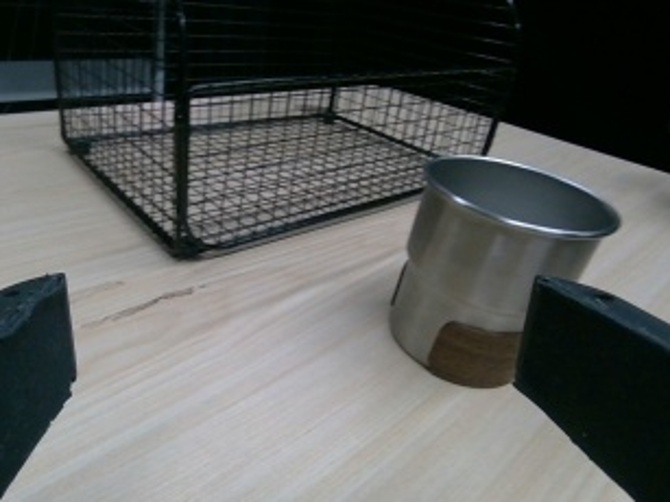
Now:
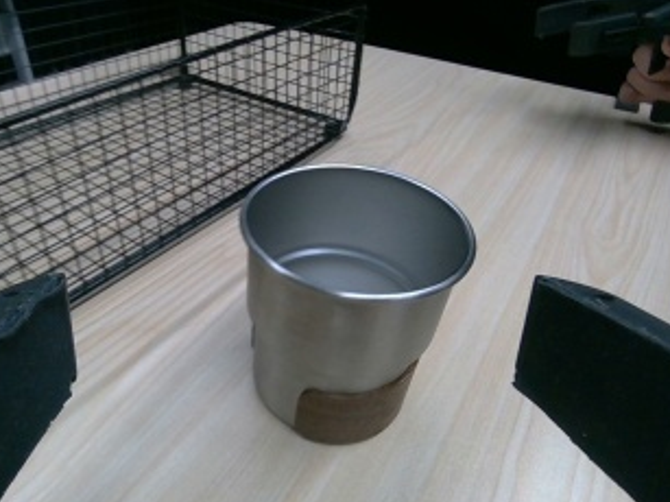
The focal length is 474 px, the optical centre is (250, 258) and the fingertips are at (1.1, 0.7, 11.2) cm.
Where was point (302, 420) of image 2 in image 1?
[436, 352]
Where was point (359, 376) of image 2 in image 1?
[498, 312]
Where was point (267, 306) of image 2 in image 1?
[436, 241]
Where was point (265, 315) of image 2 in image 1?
[430, 250]
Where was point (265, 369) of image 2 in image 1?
[411, 308]
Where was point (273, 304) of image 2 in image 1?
[444, 236]
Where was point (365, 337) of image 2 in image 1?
[514, 269]
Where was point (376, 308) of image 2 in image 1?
[529, 243]
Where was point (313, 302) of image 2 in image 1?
[480, 230]
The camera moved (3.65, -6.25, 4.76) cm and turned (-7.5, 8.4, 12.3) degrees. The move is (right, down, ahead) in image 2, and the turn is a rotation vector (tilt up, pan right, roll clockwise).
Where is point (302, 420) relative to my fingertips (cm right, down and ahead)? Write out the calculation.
Same point in image 1: (436, 352)
Lens distortion: small
Corrected for the turn = (436, 352) rotated by (7.5, -8.4, -12.3) degrees = (367, 254)
Shift in y = 254 - 420 = -166 px
Pixels from centre = 254 - 258 = -4 px
Depth = (focal length * move down - pixels from centre * move ahead) / shift = (474 * (-6.25) - (-4) * 4.76) / (-166) = (-2962.5 - (-19.04)) / (-166) = -2943.46 / (-166) = 17.7 cm
Right of the camera = (x - centre x) * depth / focal length = (302 - 250) * 17.7 / 474 = 1.9 cm
Down from the camera = (y - centre y) * depth / focal length = (420 - 258) * 17.7 / 474 = 6.0 cm
Offset = (right, down, depth) - fingertips = (1.9, 6.0, 17.7) - (1.1, 0.7, 11.2) = (0.8, 5.3, 6.5) cm
Between the fingers? no
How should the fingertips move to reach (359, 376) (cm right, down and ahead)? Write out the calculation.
Same point in image 1: (498, 312)
Lens distortion: small
Corrected for the turn = (498, 312) rotated by (7.5, -8.4, -12.3) degrees = (415, 205)
Shift in y = 205 - 376 = -171 px
Pixels from centre = 205 - 258 = -53 px
Depth = (focal length * move down - pixels from centre * move ahead) / shift = (474 * (-6.25) - (-53) * 4.76) / (-171) = (-2962.5 - (-252.28)) / (-171) = -2710.22 / (-171) = 15.8 cm
Right of the camera = (x - centre x) * depth / focal length = (359 - 250) * 15.8 / 474 = 3.6 cm
Down from the camera = (y - centre y) * depth / focal length = (376 - 258) * 15.8 / 474 = 3.9 cm
Offset = (right, down, depth) - fingertips = (3.6, 3.9, 15.8) - (1.1, 0.7, 11.2) = (2.5, 3.2, 4.6) cm
Between the fingers? no
